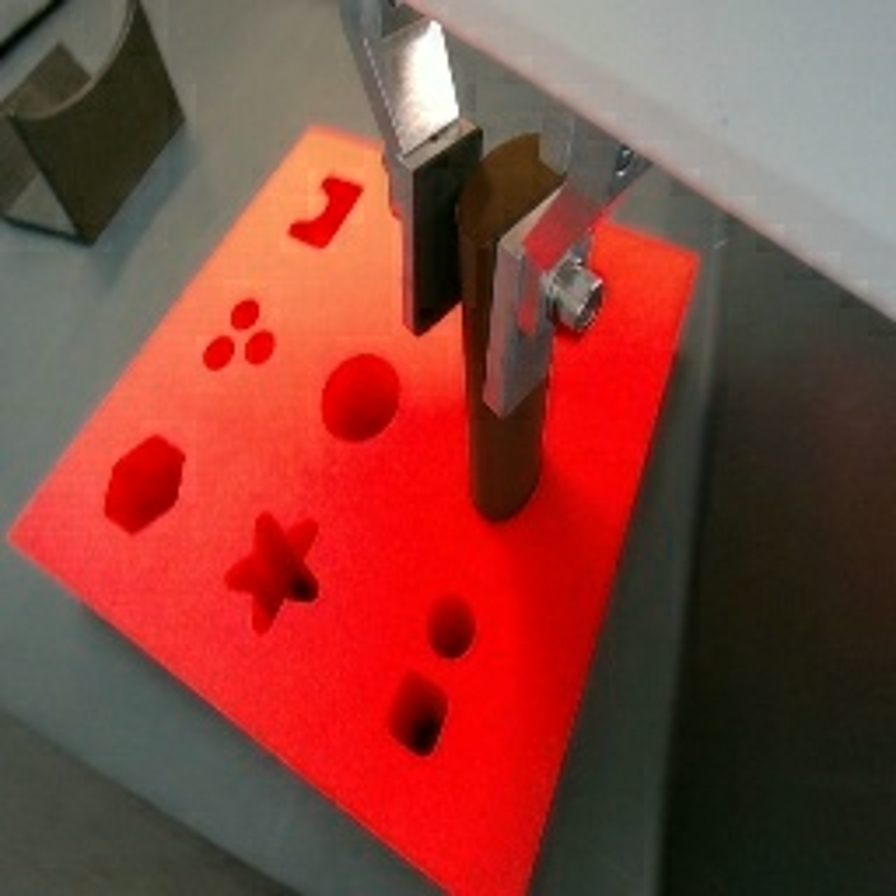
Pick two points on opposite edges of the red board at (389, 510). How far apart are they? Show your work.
Actual size ≈ 22.8 cm
Edges: (100, 413), (611, 585)
Size in the image = sqrt((611 - 100)^2 + (585 - 413)^2) = 539 px
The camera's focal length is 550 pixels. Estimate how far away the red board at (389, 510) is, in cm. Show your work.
Depth = focal length * actual size / size in the image = 550 * 22.8 / 539 = 23.3 cm
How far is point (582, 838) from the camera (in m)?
0.205
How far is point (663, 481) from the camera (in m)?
0.266
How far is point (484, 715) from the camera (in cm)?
18.0
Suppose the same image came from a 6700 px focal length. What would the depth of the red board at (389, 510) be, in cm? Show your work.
Depth = focal length * actual size / size in the image = 6700 * 22.8 / 539 = 283.4 cm
